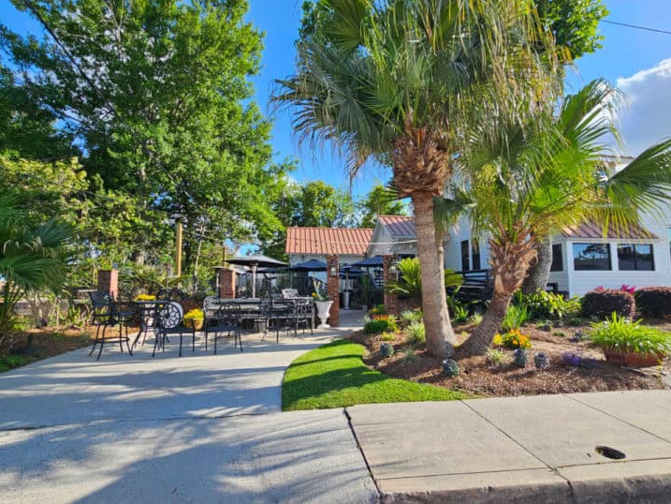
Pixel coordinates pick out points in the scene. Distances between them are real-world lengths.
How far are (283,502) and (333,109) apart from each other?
562 centimetres

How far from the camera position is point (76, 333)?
9607mm

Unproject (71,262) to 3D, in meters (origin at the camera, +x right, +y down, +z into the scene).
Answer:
(-6.00, 0.25, 8.37)

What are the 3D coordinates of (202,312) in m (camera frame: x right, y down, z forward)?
(-4.16, 1.89, 11.52)

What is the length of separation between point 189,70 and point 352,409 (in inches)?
777

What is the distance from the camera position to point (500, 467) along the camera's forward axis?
2939mm

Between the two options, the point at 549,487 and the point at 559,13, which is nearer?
the point at 549,487

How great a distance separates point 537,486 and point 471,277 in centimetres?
1316

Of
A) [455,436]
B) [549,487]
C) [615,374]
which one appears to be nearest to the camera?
[549,487]

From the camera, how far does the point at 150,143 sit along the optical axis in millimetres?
17971

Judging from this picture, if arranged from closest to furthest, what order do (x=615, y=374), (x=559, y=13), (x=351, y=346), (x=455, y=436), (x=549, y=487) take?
1. (x=549, y=487)
2. (x=455, y=436)
3. (x=615, y=374)
4. (x=351, y=346)
5. (x=559, y=13)

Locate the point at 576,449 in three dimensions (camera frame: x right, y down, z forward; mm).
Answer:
(2131, 1739, 3255)

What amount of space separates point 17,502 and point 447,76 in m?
6.44

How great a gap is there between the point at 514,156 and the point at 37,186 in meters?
15.4

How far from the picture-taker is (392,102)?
18.2ft

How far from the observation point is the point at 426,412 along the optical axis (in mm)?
4189

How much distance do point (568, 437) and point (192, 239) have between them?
20634 mm

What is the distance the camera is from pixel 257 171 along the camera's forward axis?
21821 mm

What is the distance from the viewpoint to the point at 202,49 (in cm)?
1877

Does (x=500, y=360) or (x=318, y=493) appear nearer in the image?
(x=318, y=493)

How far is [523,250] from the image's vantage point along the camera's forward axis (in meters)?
5.93

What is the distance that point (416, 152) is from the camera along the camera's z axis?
6151 mm

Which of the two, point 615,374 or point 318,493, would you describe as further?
point 615,374
